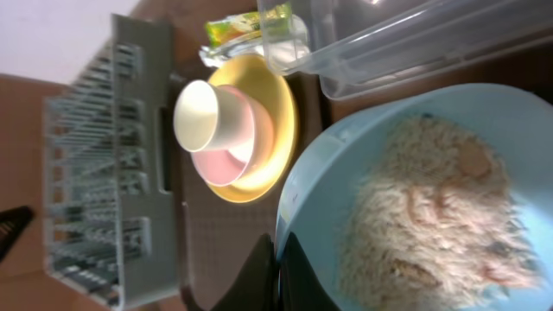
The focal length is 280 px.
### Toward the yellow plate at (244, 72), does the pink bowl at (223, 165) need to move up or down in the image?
up

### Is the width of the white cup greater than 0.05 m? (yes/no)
yes

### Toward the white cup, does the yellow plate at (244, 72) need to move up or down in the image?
down

